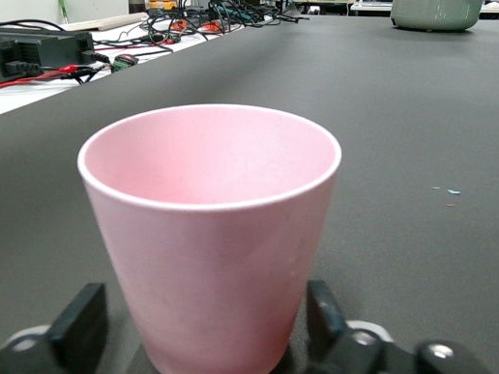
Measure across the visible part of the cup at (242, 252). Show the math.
True span ~ 9.7 cm
Edges: (191, 106), (280, 359)
Span in the image = sqrt((280 - 191)**2 + (359 - 106)**2) = 268 px
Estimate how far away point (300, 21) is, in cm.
138.5
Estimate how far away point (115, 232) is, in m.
0.094
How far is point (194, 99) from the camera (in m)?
0.447
